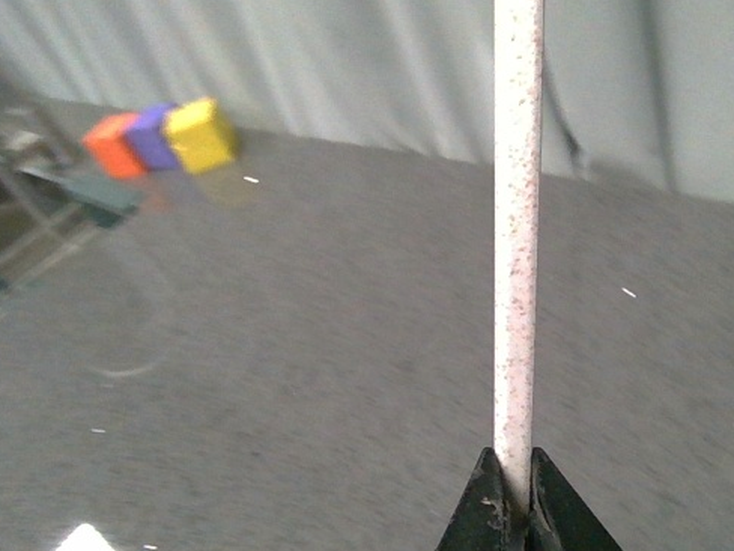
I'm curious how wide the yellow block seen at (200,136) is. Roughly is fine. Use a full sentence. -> The breadth of the yellow block seen at (200,136) is about 0.08 metres.
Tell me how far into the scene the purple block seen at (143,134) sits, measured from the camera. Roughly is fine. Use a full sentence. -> Seen from the camera, the purple block seen at (143,134) lies at a depth of 0.77 metres.
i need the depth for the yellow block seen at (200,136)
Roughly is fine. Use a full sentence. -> The image puts the yellow block seen at (200,136) at a depth of 0.74 metres.
